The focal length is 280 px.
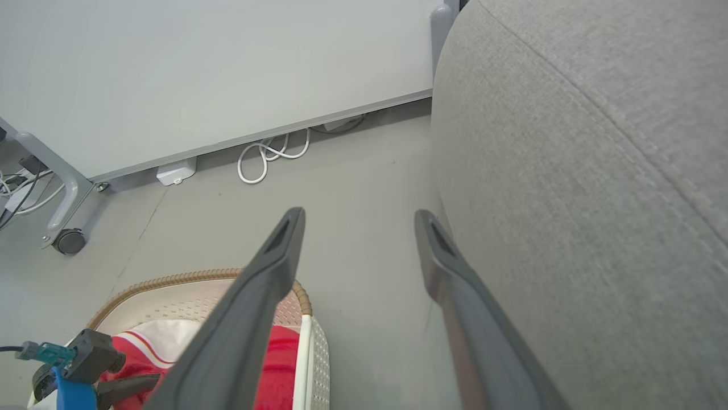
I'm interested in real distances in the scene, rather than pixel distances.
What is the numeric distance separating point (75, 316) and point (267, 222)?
1.397 ft

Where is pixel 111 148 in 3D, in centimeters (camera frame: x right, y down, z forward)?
(-60.2, -13.2, 64.8)

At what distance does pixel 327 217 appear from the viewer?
55.5 centimetres

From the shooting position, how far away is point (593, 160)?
0.385ft

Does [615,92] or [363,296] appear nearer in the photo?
[615,92]

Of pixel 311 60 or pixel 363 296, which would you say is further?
pixel 311 60

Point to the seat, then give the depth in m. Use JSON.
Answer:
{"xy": [569, 171], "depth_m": 0.127}

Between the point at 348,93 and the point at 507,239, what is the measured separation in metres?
0.53

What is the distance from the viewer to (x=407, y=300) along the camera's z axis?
42.0cm

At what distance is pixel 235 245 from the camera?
0.56 m

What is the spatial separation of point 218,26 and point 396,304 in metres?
0.57

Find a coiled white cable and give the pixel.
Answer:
(267,157)

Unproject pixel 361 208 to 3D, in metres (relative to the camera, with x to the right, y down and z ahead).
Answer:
(0.000, 0.011, 0.553)

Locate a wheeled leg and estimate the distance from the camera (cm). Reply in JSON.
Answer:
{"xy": [68, 242], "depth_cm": 63.0}

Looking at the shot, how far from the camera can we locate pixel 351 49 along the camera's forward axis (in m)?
0.54

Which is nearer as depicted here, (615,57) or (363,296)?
(615,57)

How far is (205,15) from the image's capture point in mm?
471

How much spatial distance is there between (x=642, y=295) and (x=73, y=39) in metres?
0.80

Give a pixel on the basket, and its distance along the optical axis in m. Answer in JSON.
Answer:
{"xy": [171, 278], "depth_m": 0.338}

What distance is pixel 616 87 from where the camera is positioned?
0.394ft

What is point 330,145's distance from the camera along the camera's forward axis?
2.291ft
